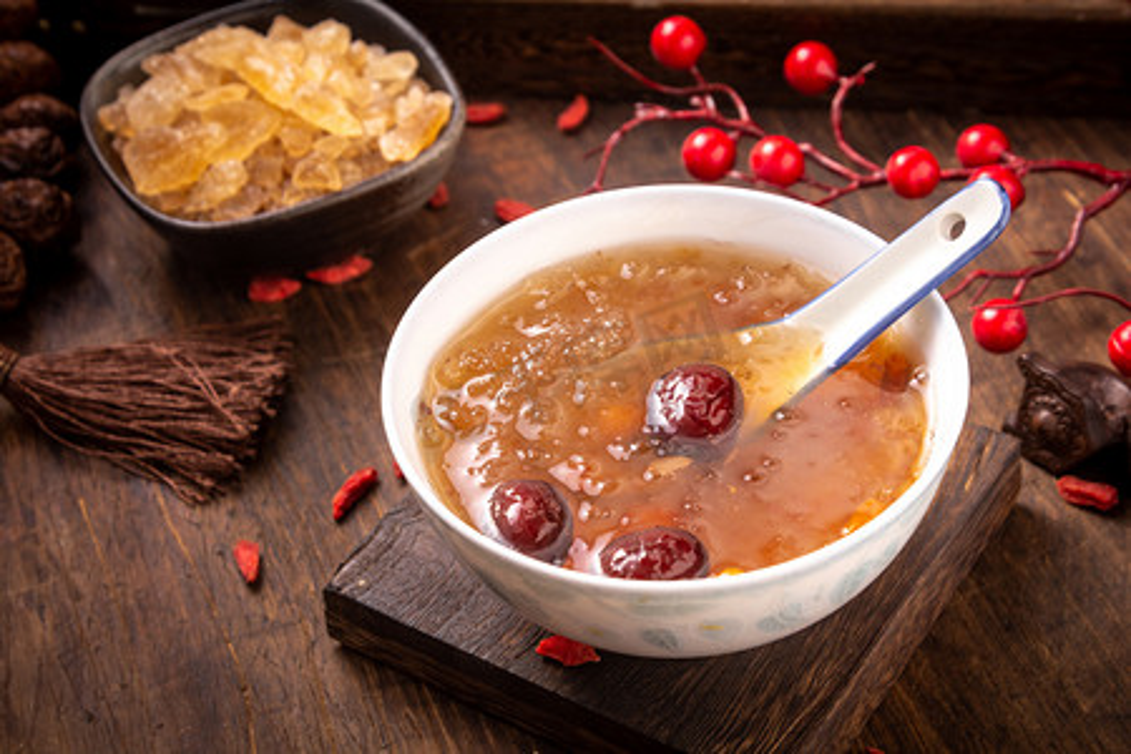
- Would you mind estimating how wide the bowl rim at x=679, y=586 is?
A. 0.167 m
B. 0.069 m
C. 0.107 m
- C
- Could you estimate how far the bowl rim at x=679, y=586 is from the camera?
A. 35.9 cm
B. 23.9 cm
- A
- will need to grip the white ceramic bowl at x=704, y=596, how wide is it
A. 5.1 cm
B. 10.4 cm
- B
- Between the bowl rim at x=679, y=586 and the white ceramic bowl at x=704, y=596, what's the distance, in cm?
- 0.6 cm.
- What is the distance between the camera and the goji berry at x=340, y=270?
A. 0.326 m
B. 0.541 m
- B
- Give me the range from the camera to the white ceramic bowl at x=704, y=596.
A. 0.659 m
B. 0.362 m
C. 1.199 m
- B
